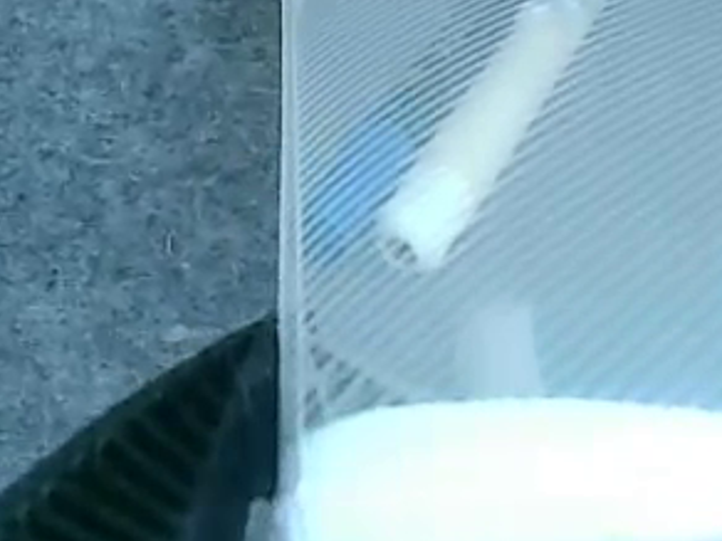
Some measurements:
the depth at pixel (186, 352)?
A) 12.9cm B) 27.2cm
B
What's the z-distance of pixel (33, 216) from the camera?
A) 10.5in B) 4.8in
A
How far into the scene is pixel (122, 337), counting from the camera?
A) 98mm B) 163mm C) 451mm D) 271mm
D
